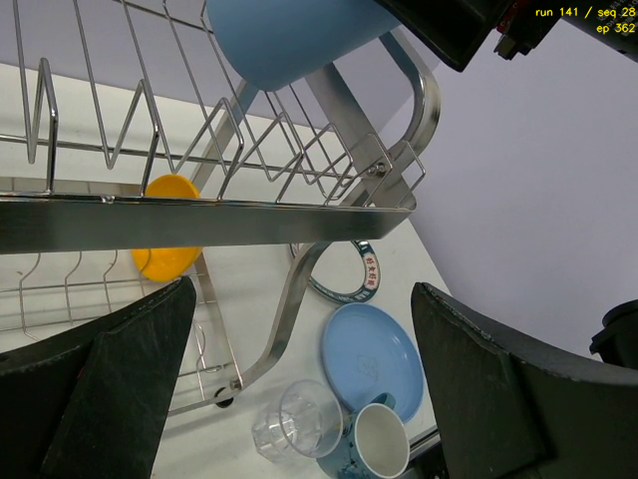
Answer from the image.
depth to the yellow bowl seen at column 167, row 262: 463 millimeters
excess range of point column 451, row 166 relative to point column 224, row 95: 153 millimeters
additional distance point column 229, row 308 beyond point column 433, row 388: 436 millimeters
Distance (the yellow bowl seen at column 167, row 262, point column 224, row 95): 454 millimeters
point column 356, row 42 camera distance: 232 millimeters
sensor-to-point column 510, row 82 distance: 828 millimeters
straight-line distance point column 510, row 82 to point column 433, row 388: 889 millimeters
